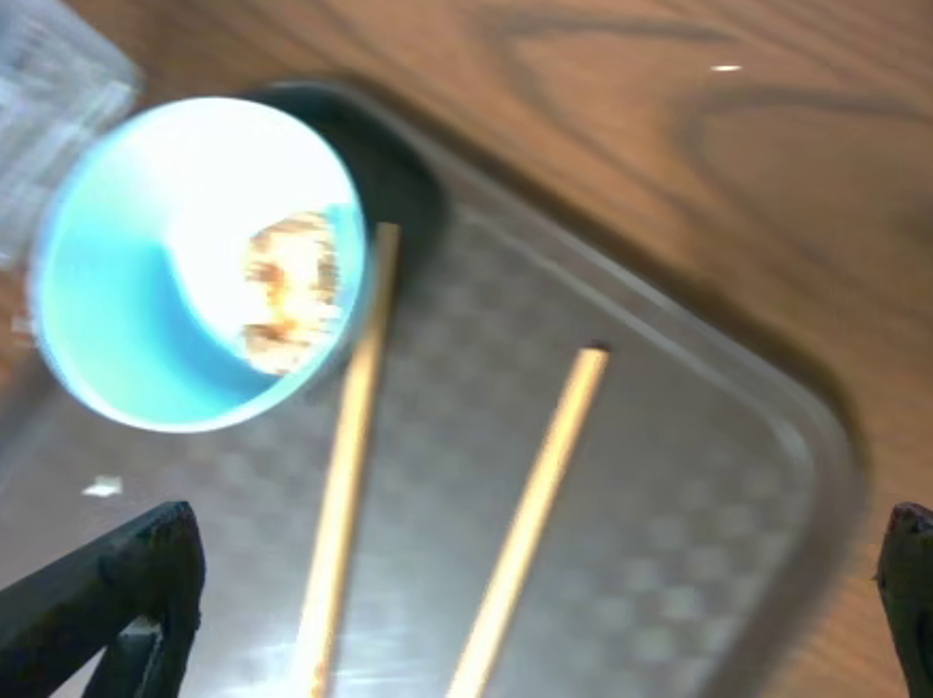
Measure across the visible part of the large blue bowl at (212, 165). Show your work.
Physical size ≈ 12.3 cm
Edge pixels: (31, 298), (364, 231)
Apparent size = √((364 − 31)² + (298 − 231)²) = 340 px
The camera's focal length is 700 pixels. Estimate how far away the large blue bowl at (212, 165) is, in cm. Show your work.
Distance = focal length × physical size / apparent size = 700 × 12.3 / 340 = 25.3 cm
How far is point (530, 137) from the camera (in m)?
0.290
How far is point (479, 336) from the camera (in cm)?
27.5
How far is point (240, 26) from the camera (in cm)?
31.5
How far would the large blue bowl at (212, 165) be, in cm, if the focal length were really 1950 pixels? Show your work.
Distance = focal length × physical size / apparent size = 1950 × 12.3 / 340 = 70.5 cm
